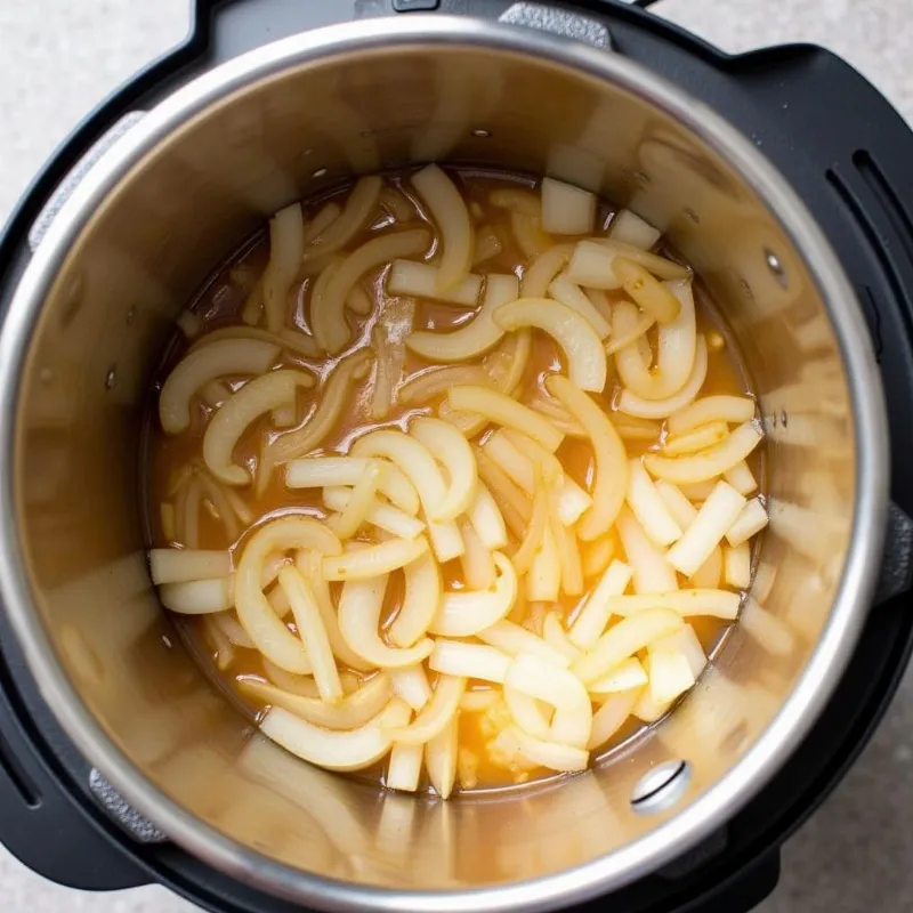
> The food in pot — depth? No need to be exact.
About 530 millimeters
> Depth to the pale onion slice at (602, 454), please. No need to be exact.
About 534 millimeters
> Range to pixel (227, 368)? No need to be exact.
About 544 millimeters
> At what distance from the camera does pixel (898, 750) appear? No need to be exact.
About 558 millimeters
